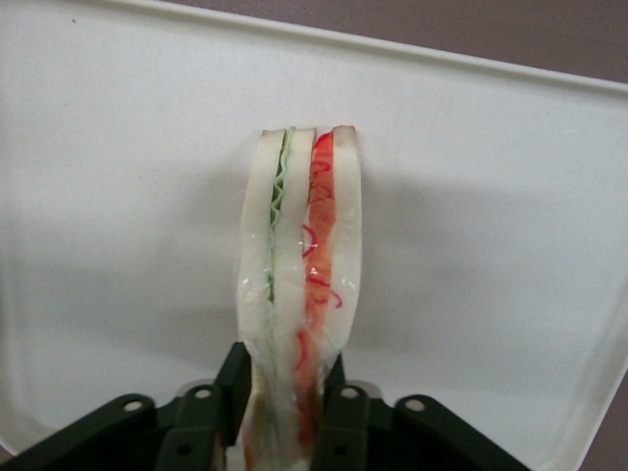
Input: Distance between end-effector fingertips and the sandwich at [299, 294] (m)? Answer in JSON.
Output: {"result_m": 0.043}
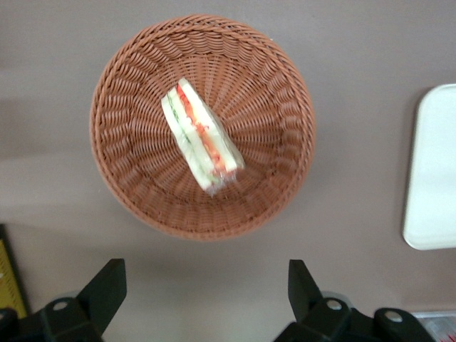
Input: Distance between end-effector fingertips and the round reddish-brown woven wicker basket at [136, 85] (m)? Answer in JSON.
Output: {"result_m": 0.296}
